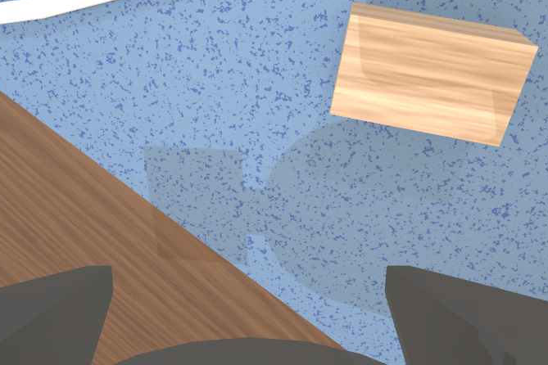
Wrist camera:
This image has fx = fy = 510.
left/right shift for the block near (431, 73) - 0.042 m right.
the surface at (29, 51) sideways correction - 0.066 m left.
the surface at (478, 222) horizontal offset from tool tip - 0.068 m right.
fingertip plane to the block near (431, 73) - 0.015 m.
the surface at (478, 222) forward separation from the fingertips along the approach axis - 0.039 m.
